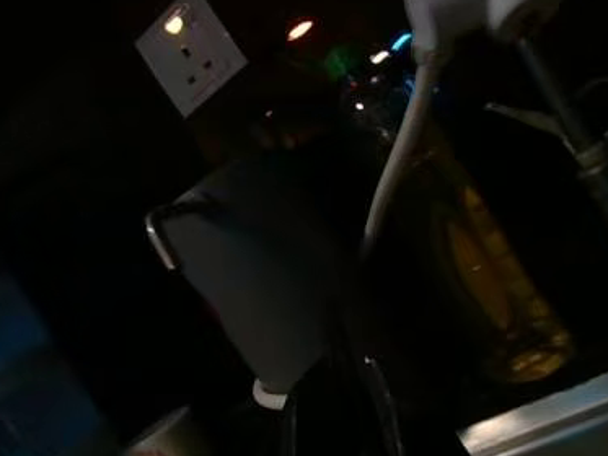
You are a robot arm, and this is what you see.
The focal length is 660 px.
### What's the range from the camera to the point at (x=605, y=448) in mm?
391 mm

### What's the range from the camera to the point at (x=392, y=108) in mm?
428 mm

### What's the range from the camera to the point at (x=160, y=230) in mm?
471 mm

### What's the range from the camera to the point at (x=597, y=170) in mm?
410 mm

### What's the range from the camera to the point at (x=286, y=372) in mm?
462 mm

